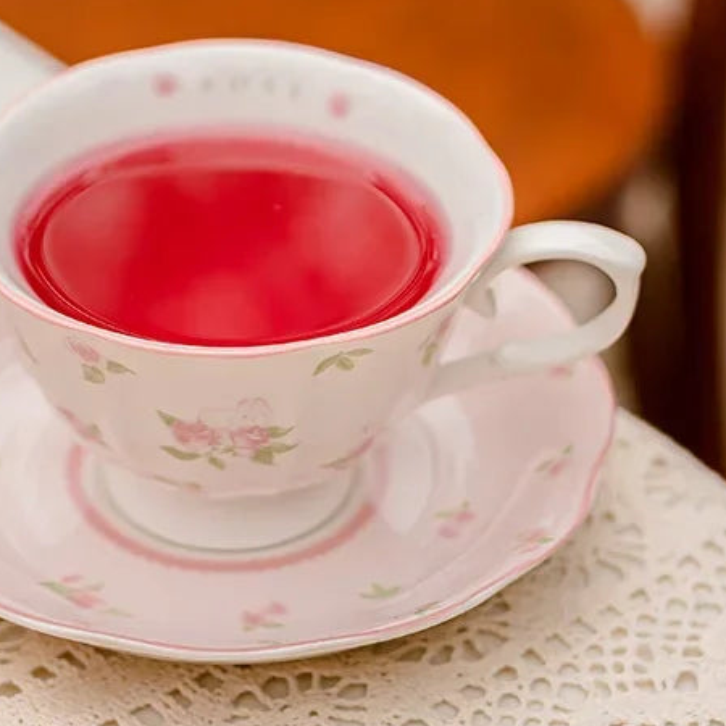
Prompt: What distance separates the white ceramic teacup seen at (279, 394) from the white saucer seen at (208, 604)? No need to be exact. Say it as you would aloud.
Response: Forty-six millimetres.

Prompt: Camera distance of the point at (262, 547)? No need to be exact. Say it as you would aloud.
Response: Five hundred thirty millimetres.

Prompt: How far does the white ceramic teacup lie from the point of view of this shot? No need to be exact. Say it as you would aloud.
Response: Four hundred ninety-six millimetres.

